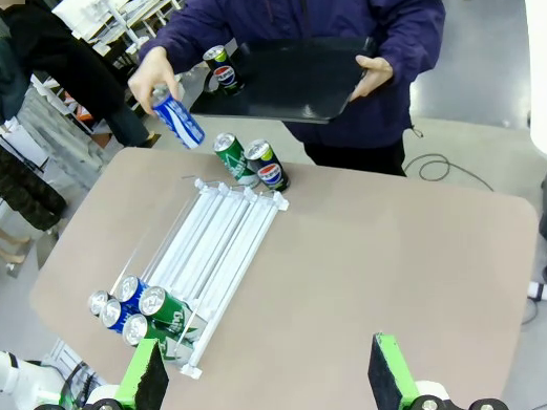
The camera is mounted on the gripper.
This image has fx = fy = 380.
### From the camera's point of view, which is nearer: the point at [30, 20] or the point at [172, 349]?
The point at [172, 349] is nearer.

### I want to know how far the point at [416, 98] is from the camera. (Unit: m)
The camera is 2.06 m from the point at [416, 98].

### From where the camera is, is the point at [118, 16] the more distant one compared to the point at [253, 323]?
yes

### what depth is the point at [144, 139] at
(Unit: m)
It's about 2.73 m away.

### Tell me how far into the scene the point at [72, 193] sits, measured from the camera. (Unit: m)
That's 3.02 m.

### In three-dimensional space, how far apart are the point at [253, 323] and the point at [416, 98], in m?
Approximately 1.87 m.

